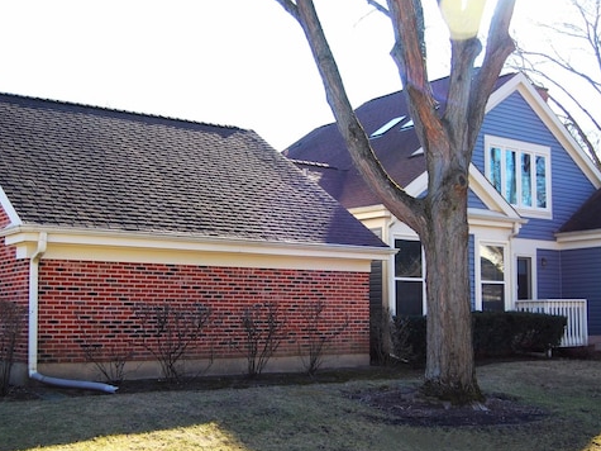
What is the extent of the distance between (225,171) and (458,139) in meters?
6.61

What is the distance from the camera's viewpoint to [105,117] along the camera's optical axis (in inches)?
663

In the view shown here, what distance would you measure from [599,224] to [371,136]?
6385mm

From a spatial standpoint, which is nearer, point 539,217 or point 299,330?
point 299,330

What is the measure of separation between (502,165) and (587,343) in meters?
4.86

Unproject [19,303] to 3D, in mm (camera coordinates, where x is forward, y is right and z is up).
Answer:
(12219, -4148, -1149)

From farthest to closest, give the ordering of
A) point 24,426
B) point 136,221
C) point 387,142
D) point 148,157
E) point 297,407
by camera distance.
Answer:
point 387,142
point 148,157
point 136,221
point 297,407
point 24,426

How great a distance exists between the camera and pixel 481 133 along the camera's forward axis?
20.3 m

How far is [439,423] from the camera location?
31.8 ft

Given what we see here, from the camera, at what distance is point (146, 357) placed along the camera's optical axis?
12.8 m

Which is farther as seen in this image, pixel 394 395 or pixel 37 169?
pixel 37 169

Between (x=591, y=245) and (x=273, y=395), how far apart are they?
43.8 ft

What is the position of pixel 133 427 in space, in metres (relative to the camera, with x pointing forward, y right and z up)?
(8.73, -1.76, -2.13)

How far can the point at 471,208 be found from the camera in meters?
18.7

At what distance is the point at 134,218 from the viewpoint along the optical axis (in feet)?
42.9

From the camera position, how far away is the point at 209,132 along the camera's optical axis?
59.5 ft

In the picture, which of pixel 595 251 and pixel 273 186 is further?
pixel 595 251

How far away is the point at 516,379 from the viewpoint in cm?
1366

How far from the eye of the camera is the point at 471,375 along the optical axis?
10566mm

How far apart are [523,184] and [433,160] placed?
11312 millimetres

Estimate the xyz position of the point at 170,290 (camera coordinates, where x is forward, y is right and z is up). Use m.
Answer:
(13.22, -2.09, -1.04)

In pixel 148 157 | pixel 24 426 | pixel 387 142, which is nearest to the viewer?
pixel 24 426

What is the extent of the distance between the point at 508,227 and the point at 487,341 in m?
3.62
